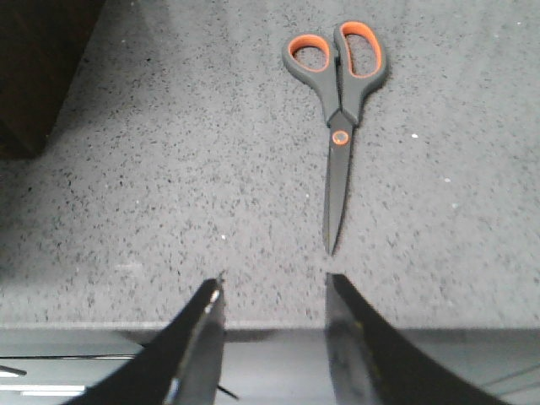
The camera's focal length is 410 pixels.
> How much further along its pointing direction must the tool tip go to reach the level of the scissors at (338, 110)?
7.4in.
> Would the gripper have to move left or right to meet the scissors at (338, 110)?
Right.
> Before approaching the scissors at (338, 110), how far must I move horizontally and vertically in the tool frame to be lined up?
1.9in right, 0.9in up.
